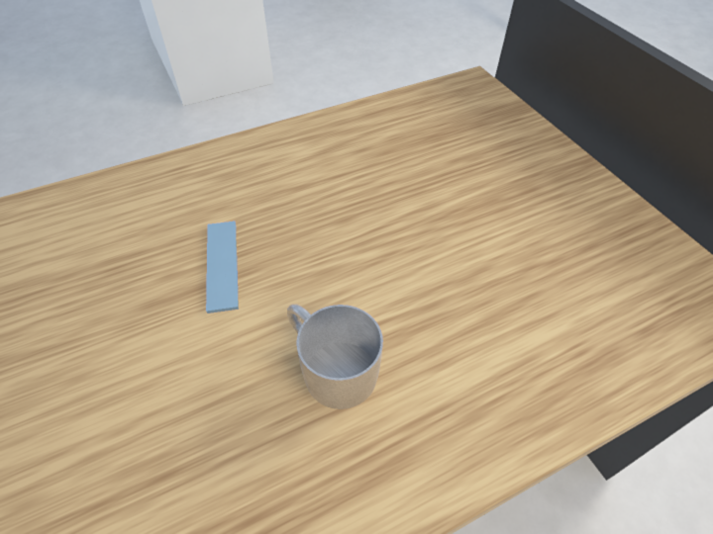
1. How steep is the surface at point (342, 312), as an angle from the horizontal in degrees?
90 deg
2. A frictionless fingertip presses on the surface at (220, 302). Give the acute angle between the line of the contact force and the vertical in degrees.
0 deg
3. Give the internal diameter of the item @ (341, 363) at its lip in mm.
71 mm
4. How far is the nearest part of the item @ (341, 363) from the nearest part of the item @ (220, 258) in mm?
70 mm
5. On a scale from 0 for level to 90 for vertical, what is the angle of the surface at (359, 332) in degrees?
88 deg
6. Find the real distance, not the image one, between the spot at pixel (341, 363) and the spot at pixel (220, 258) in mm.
191 mm
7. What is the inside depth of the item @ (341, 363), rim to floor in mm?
62 mm
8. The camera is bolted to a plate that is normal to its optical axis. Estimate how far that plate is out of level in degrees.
39 deg
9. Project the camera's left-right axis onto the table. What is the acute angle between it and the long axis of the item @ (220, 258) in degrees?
80 deg
